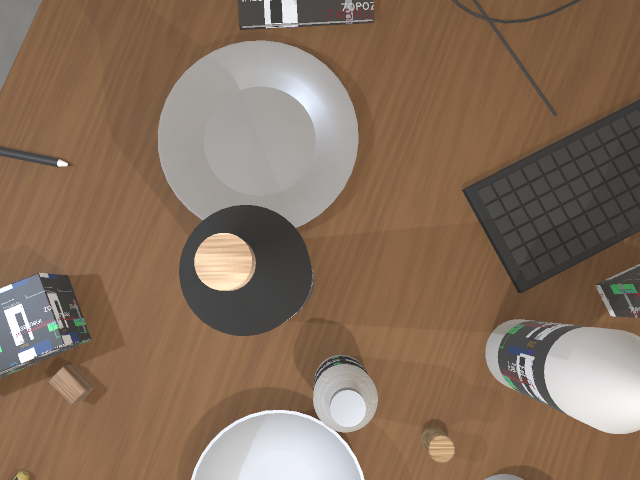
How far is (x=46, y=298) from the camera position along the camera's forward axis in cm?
51.4

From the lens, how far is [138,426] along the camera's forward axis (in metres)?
0.561

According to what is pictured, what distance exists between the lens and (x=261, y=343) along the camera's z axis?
22.49 inches

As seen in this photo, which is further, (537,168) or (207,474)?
(537,168)

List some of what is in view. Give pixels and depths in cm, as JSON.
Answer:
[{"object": "cylinder", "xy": [438, 444], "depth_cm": 52.2}, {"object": "bottle", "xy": [344, 394], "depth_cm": 43.4}]

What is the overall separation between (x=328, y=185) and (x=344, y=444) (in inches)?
10.61

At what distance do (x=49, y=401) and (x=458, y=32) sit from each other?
2.040ft

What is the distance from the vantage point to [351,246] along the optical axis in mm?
583

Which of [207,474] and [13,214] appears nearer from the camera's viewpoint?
[207,474]

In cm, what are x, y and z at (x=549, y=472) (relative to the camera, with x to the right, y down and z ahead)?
(24.6, 24.9, 55.7)

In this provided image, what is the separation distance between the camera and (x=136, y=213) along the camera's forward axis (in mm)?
587

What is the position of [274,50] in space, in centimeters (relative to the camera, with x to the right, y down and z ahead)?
(-5.2, -21.5, 59.0)

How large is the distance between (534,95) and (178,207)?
0.430 meters

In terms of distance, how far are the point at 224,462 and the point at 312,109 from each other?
395mm

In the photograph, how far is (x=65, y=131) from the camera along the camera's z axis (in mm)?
597

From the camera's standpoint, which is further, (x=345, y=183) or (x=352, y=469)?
(x=345, y=183)

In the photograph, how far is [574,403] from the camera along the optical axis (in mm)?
381

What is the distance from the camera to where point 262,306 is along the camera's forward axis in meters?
0.316
